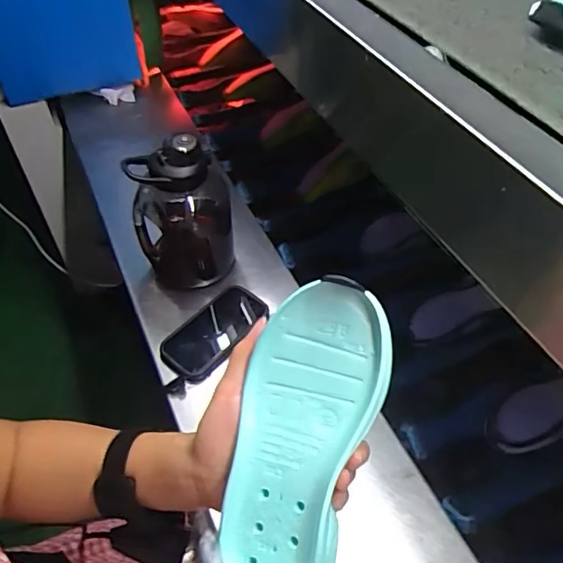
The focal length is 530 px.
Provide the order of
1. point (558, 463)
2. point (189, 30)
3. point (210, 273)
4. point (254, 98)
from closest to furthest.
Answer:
point (558, 463) → point (210, 273) → point (254, 98) → point (189, 30)

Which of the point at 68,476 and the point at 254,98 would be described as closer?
the point at 68,476

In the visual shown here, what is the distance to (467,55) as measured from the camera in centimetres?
41.7

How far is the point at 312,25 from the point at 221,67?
35.91 inches

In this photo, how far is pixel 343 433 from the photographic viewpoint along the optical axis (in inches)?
12.39

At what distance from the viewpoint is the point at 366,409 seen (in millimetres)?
310

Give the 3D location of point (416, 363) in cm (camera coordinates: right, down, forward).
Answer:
(20.0, 12.2, 78.0)

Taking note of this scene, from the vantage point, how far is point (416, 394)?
29.55 inches

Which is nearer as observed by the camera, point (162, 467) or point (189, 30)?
point (162, 467)

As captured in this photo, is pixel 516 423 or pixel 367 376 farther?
pixel 516 423

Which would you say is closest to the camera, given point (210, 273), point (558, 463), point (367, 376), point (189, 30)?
point (367, 376)

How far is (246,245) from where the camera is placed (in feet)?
2.893

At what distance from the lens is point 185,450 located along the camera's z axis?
1.134ft

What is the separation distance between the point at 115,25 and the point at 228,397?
113.2 centimetres

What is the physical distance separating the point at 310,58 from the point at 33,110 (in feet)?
2.779

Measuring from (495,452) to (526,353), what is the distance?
146 millimetres

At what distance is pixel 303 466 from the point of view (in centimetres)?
32.0

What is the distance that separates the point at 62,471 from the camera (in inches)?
15.04

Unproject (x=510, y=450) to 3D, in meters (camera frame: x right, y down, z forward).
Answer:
(0.288, 0.212, 0.660)

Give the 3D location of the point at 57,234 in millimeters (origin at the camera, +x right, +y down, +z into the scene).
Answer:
(-599, -127, 1406)

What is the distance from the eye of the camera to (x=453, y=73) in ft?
1.270

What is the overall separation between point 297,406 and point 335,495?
5.6 cm

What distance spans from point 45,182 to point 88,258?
0.241m
